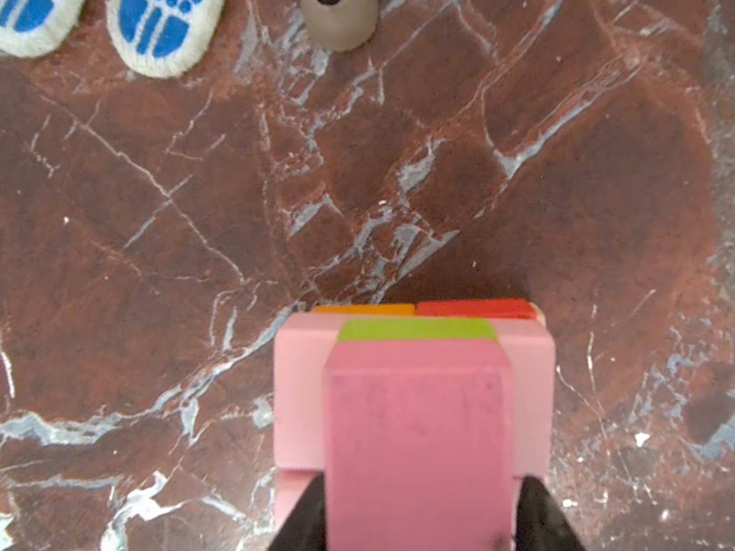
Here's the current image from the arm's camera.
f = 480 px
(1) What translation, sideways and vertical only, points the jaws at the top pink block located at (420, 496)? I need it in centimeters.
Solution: Right: 0.1 cm, up: 2.0 cm
